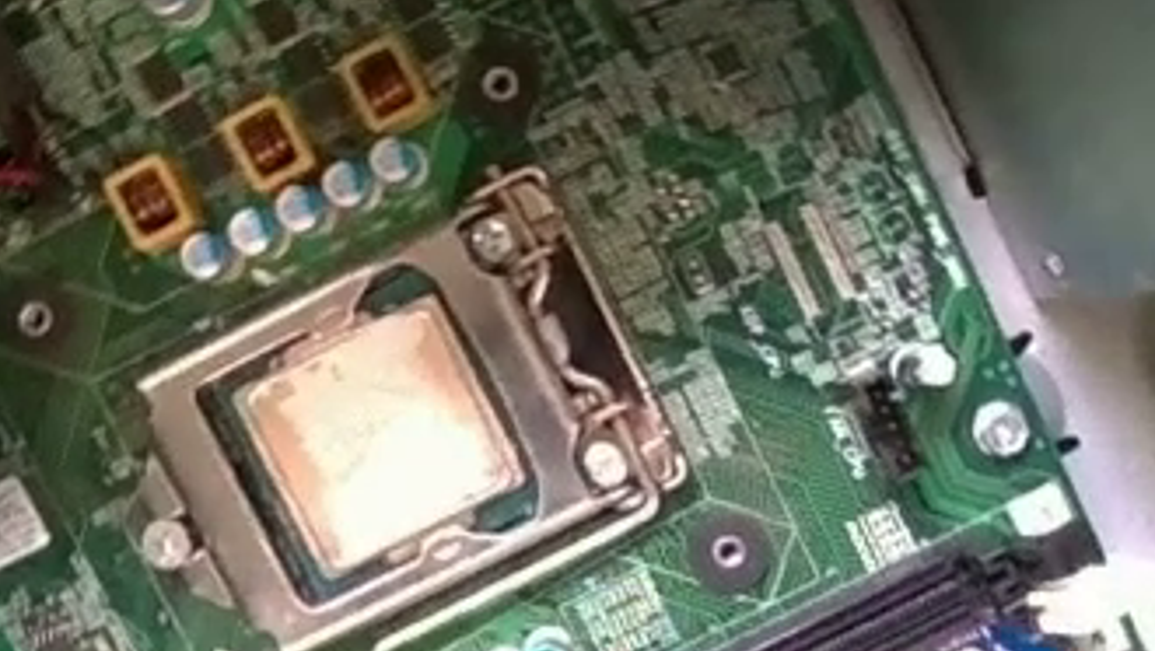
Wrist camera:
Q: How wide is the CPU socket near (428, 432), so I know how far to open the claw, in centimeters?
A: about 5.1 cm
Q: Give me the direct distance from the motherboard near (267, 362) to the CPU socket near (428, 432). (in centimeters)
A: about 2.5 cm
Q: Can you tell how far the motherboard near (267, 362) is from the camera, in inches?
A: about 7.7 in
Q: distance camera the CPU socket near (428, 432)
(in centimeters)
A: about 19.7 cm
